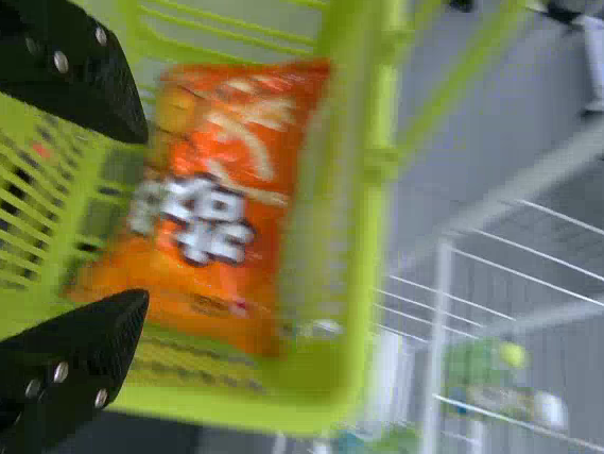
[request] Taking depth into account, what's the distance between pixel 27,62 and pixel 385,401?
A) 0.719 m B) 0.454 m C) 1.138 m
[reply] A)
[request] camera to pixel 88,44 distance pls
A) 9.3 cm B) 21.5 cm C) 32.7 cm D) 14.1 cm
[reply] A)
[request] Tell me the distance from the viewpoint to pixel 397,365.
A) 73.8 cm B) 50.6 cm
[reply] A)
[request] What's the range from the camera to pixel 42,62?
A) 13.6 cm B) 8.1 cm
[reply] B)
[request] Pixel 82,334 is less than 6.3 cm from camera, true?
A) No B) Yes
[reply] A)
